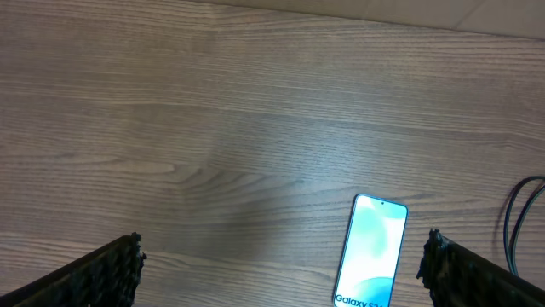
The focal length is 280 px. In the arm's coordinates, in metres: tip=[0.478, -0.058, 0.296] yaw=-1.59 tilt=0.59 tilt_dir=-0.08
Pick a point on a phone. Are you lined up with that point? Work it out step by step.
Phone: pixel (368, 268)
Where the gripper would land: (264, 205)
Offset right in the picture: about 0.143 m
Offset up in the picture: about -0.084 m
Picture right, in the arm's axes = (cos(yaw), sin(yaw)) = (cos(-1.59), sin(-1.59)) = (-0.019, -1.000)
Picture up, in the arm's axes = (-sin(yaw), cos(yaw)) = (1.000, -0.019)
Move = offset right * picture right + offset up * picture up = 0.143 * (-0.019, -1.000) + (-0.084) * (1.000, -0.019) = (-0.087, -0.141) m
Target = tip + move = (0.478, -0.058) + (-0.087, -0.141) = (0.391, -0.199) m
Length of the move = sqrt((-0.087)^2 + (-0.141)^2) = 0.166 m
Lined up (within 0.02 m)? 0.166 >= 0.02, so no
